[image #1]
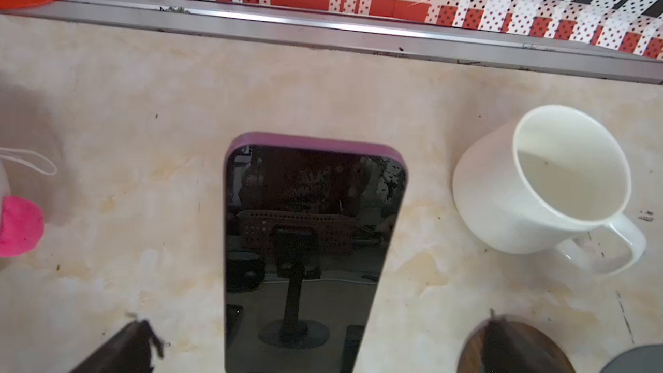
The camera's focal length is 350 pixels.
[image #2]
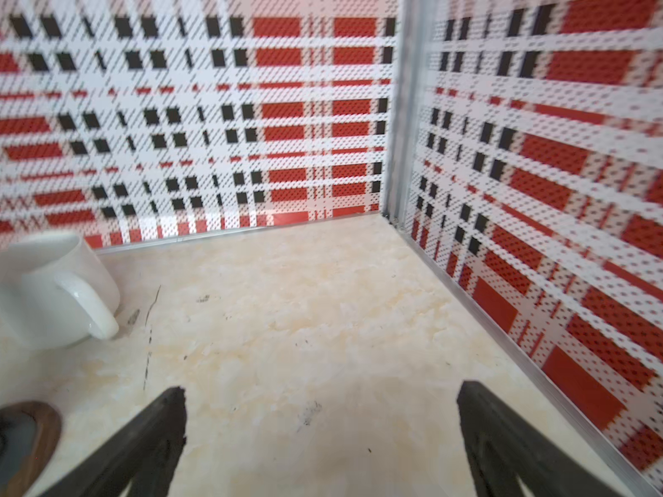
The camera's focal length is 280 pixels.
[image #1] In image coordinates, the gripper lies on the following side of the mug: left.
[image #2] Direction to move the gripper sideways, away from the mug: right.
